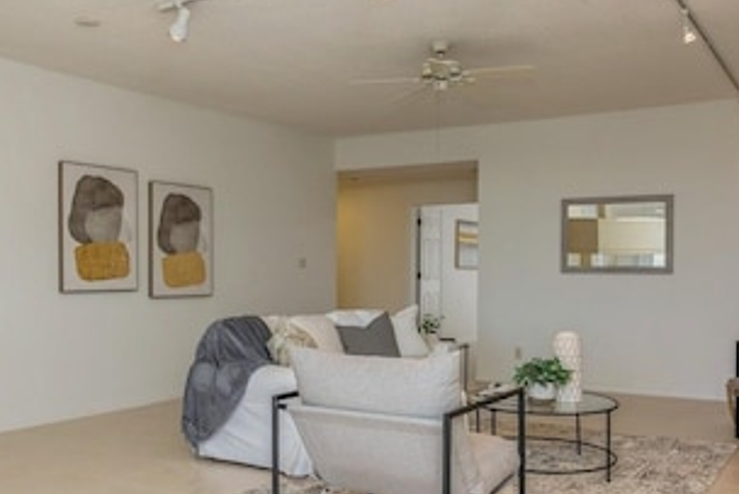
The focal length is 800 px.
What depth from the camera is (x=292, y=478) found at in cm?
447

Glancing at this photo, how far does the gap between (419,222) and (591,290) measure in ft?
10.9

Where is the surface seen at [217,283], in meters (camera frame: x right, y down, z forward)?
(-1.45, 0.35, 7.51)

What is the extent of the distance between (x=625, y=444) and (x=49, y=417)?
4133 mm

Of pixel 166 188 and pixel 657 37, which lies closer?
pixel 657 37

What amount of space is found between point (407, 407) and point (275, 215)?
18.3 ft

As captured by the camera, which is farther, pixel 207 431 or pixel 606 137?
pixel 606 137

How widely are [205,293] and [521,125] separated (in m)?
3.55

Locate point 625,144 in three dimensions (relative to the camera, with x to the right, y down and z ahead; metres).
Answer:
(2.39, -0.96, 7.64)

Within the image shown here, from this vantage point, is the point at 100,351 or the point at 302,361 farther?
the point at 100,351

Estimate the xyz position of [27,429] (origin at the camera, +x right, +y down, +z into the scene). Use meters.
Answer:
(-2.48, 1.32, 5.63)

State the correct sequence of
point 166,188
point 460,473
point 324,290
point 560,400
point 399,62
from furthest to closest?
point 324,290
point 166,188
point 399,62
point 560,400
point 460,473

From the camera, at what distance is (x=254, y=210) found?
26.3 ft

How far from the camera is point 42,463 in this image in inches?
184

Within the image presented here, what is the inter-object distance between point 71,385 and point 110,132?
205cm

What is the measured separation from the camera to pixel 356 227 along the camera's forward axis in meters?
11.3

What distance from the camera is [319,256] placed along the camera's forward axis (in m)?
9.00

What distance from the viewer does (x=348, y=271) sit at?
1130cm

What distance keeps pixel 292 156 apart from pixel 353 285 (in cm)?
311

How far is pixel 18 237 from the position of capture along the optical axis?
5697mm

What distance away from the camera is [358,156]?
9.09m

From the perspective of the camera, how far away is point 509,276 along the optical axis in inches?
322

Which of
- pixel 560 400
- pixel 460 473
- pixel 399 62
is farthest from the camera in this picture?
pixel 399 62
